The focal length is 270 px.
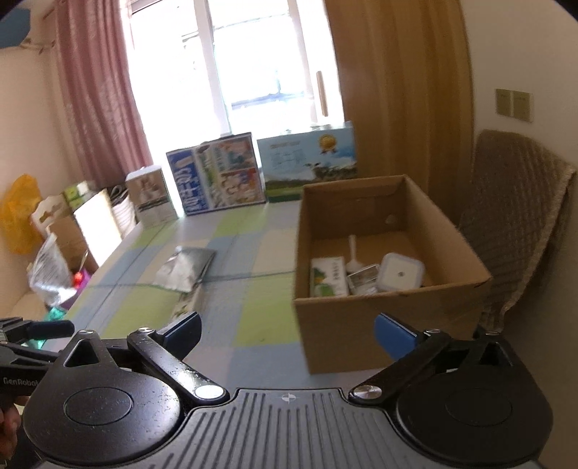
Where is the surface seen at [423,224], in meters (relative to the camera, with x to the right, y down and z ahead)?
(0.231, -0.042, 0.414)

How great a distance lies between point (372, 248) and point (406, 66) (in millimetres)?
615

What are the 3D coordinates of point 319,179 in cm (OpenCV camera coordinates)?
(9.0, -19.0, 72.0)

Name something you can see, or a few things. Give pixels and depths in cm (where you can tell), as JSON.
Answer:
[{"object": "white square container", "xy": [400, 276], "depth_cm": 35.7}, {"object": "open cardboard box", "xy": [361, 310], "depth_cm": 24.4}, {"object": "green-and-white carton", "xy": [328, 277], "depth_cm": 41.7}, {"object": "small clear case", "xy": [362, 280]}, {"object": "padded chair", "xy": [520, 231]}, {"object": "silver foil pouch", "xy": [186, 267], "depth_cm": 48.1}]

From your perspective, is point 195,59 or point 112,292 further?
point 195,59

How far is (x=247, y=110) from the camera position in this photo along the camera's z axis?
165.9cm

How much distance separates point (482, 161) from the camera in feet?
2.145

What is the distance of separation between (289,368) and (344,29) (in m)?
0.859

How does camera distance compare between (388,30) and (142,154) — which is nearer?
(388,30)

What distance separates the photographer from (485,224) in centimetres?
67.4

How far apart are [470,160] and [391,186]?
0.591m

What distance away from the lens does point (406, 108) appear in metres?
0.714

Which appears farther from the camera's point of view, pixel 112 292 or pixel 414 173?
pixel 414 173

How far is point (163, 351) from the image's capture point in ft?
0.241

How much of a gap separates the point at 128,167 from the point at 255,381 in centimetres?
174.5

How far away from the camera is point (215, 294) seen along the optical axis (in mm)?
482

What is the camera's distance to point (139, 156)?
60.43 inches

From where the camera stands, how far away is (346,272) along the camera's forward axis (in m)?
0.445
